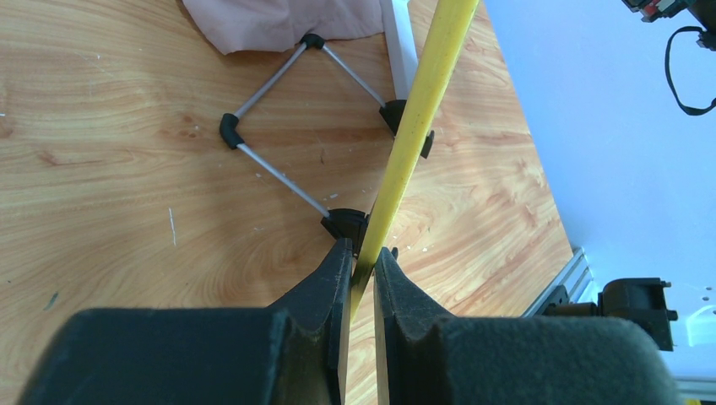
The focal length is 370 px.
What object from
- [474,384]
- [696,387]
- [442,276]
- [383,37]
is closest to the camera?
[474,384]

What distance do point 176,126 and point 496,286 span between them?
40.5cm

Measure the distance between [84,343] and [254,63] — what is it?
0.292 m

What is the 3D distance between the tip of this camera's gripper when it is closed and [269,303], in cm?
12.1

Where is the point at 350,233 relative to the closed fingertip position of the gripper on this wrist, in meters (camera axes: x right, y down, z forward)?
(-0.010, 0.003, 0.136)

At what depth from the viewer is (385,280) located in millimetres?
101

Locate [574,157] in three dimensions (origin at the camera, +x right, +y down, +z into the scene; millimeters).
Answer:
(437, -102, 752)

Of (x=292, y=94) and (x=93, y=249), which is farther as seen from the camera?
(x=292, y=94)

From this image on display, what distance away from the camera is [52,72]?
0.191 metres

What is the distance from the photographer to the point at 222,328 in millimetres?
34

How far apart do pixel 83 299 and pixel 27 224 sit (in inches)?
1.68

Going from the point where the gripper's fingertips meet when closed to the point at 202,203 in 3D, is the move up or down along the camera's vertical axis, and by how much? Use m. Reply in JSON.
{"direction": "up", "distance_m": 0.020}

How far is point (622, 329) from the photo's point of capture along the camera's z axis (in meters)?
0.034

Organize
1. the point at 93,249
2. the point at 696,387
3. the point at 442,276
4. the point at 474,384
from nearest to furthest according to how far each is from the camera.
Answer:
1. the point at 474,384
2. the point at 93,249
3. the point at 442,276
4. the point at 696,387

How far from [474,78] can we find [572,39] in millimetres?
282

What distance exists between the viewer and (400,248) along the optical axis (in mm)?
353

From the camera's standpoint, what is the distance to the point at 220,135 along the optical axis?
0.250 meters

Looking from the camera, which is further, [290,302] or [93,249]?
[93,249]

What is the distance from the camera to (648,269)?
0.703 metres

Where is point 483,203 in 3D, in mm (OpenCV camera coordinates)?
(164, -4, 503)

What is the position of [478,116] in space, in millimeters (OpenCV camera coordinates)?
(179, -141, 572)

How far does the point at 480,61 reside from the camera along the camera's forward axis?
652 millimetres

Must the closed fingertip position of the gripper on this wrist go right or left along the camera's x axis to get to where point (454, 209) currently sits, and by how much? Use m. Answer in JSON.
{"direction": "right", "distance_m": 0.111}

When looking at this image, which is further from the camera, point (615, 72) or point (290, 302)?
point (615, 72)

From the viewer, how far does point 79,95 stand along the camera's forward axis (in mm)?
197

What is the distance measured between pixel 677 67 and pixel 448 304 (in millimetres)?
624

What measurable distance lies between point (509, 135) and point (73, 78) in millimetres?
620
